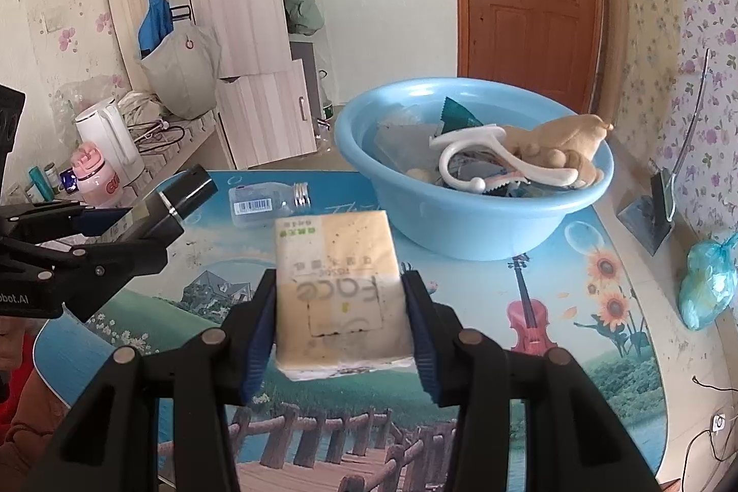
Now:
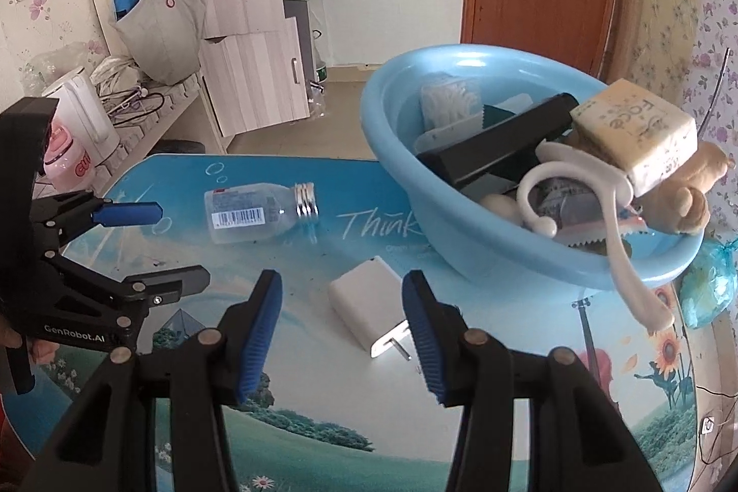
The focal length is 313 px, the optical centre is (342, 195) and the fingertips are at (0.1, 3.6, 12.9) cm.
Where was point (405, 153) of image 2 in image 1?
[365, 156]
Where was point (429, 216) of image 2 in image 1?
[383, 198]
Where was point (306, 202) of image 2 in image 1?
[302, 196]
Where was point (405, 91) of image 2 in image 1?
[368, 120]
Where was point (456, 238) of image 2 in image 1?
[404, 211]
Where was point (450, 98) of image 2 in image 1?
[400, 122]
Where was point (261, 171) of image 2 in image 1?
[270, 181]
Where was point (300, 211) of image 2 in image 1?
[298, 203]
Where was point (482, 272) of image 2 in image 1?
[428, 236]
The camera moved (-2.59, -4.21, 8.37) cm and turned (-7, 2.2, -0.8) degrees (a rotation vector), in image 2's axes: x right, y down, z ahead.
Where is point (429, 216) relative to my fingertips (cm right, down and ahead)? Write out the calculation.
Match in image 1: (383, 198)
Lens distortion: small
Without the rotation = (383, 198) rotated by (7, -2.2, 0.8) degrees = (371, 160)
Parallax in x = 371 - 429 = -58 px
Pixels from centre = 371 - 342 = 29 px
Depth = (focal length * move right - pixels from centre * move ahead) / parallax = (313 * (-2.59) - 29 * 8.37) / (-58) = (-810.67 - 242.73) / (-58) = -1053.4 / (-58) = 18.2 cm
Right of the camera ~ 5.2 cm
Down from the camera ~ 1.3 cm
Offset = (right, down, depth) - fingertips = (5.2, 1.3, 18.2) - (0.1, 3.6, 12.9) = (5.1, -2.3, 5.3) cm
Between the fingers? no
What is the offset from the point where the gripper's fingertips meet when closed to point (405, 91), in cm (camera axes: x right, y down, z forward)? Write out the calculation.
Match in image 1: (368, 120)
Lens distortion: small
Without the rotation = (368, 120) rotated by (7, -2.2, 0.8) degrees = (358, 79)
Parallax in x = 358 - 405 = -47 px
Pixels from centre = 358 - 342 = 16 px
Depth = (focal length * move right - pixels from centre * move ahead) / parallax = (313 * (-2.59) - 16 * 8.37) / (-47) = (-810.67 - 133.92) / (-47) = -944.59 / (-47) = 20.1 cm
Right of the camera ~ 4.3 cm
Down from the camera ~ -7.1 cm
Offset = (right, down, depth) - fingertips = (4.3, -7.1, 20.1) - (0.1, 3.6, 12.9) = (4.2, -10.7, 7.2) cm
Between the fingers? no
